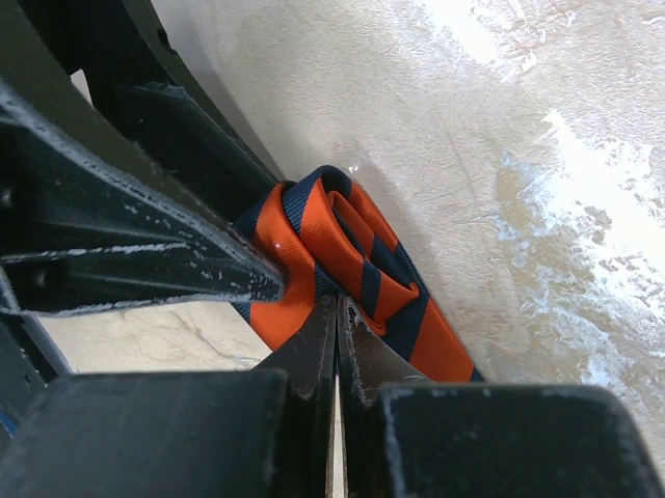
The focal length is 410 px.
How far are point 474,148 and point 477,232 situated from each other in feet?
0.099

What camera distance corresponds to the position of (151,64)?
0.430 feet

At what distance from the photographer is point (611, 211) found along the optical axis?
0.133m

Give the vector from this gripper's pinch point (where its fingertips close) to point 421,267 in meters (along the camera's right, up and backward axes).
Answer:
(0.033, 0.013, -0.011)

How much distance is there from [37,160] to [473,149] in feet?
0.436

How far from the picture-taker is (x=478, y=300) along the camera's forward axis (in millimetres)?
155

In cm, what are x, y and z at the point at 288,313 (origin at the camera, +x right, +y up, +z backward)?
(-1.9, -2.1, -14.9)

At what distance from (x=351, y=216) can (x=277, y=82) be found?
0.220 ft

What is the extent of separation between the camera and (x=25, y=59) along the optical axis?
86 millimetres

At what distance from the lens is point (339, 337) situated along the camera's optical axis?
0.109 meters

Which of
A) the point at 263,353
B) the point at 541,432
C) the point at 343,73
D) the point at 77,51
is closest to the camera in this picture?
the point at 541,432

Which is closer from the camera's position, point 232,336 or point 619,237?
point 619,237

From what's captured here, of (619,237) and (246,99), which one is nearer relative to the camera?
(619,237)

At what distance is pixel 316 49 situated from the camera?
15.8 cm

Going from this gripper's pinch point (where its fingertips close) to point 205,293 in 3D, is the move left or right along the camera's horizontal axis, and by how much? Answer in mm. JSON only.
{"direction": "left", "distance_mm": 44}

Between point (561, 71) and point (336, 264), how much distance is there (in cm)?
9.6

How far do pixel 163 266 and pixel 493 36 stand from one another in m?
0.132

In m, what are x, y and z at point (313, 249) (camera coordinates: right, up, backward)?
(-0.009, 0.002, -0.139)

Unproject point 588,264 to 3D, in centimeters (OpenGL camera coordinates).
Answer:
(8.5, -0.3, -13.9)

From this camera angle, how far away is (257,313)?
15.2 cm

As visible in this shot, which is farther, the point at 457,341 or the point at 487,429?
the point at 457,341

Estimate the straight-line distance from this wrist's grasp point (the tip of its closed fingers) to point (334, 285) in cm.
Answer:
1.2

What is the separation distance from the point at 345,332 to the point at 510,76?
10.1 centimetres

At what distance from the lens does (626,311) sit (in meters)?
0.137

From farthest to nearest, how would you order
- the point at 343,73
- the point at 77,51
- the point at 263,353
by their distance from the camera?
the point at 263,353 → the point at 343,73 → the point at 77,51

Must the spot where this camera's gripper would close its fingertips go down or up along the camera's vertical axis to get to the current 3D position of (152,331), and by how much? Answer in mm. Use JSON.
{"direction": "down", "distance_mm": 24}

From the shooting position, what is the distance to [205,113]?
0.146 m
